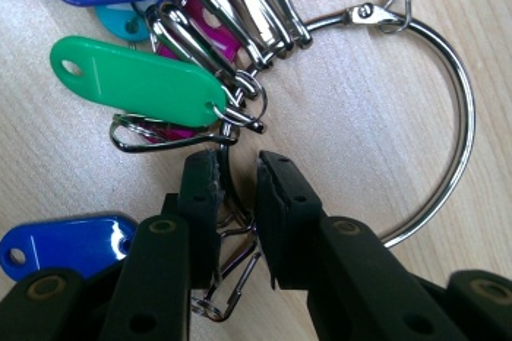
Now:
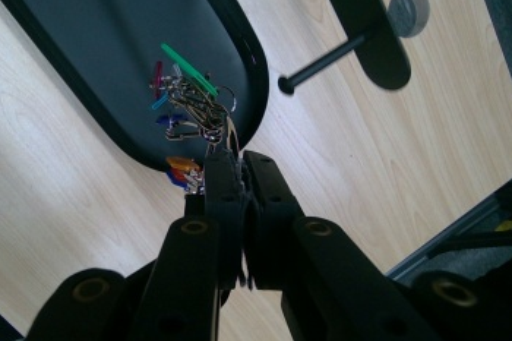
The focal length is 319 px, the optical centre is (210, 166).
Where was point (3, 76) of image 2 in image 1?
out of view
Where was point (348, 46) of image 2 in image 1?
moved
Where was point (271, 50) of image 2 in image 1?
out of view
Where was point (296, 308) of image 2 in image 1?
on the gripper
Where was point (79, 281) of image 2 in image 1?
on the gripper
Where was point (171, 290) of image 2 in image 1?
on the gripper
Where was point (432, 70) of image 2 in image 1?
out of view
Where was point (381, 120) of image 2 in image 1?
out of view
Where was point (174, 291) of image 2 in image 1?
on the gripper
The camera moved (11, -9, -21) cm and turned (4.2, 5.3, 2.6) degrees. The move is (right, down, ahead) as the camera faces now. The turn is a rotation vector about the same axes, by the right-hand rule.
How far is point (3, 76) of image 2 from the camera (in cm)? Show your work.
Same point in image 1: out of view, so can't triangulate
Depth by eye: about 27.0 cm
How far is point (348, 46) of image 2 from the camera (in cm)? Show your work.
Same point in image 1: it moved, so can't triangulate
Depth by eye: about 12.3 cm
